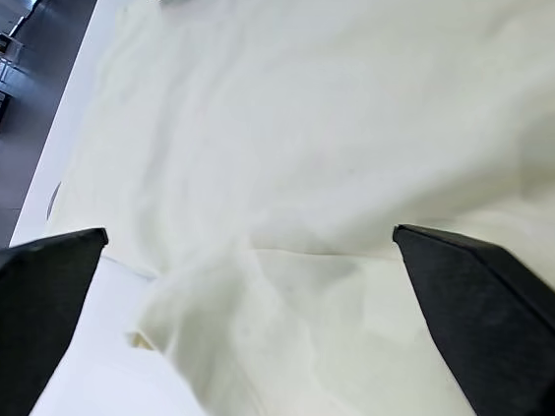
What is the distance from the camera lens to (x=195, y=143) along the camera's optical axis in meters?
0.243

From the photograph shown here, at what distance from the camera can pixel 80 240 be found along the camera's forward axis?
8.4 cm

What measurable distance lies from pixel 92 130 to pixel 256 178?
13.77 inches

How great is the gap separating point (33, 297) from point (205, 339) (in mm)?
106

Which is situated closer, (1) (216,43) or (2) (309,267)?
(2) (309,267)

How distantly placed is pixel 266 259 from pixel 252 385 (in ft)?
0.199

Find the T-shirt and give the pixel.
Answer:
(350, 138)

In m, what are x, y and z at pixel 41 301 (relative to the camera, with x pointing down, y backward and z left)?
(0.022, -0.067, 0.055)

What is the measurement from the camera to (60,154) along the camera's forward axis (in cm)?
45.3

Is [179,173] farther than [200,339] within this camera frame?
Yes

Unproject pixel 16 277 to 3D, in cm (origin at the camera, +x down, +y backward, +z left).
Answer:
(1.5, -6.0, 5.4)

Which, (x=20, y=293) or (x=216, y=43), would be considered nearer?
(x=20, y=293)

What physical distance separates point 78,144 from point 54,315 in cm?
44.3

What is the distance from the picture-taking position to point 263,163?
185mm

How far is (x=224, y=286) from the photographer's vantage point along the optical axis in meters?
0.163

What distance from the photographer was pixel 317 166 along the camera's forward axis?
0.158 meters

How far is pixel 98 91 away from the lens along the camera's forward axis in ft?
1.444

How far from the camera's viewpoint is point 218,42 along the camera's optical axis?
10.55 inches
